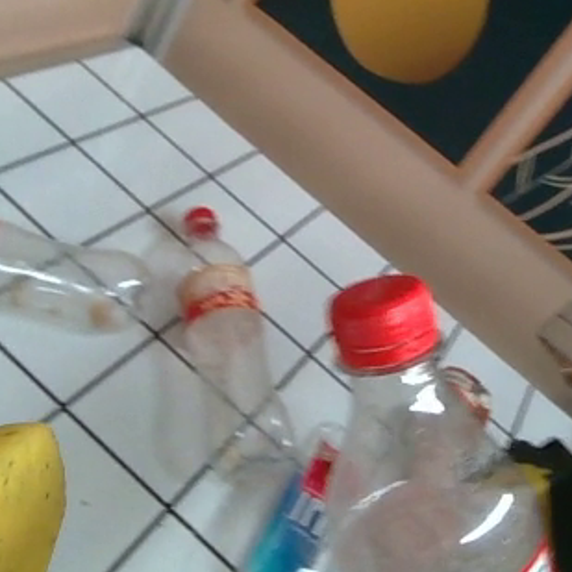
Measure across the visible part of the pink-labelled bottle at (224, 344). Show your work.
Real size ~ 22.3 cm
Opposite edges: (189, 209), (254, 460)
Size in the image = sqrt((254 - 189)**2 + (460 - 209)**2) = 259 px
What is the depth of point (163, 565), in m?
0.460
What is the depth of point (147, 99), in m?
0.805
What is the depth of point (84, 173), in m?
0.675
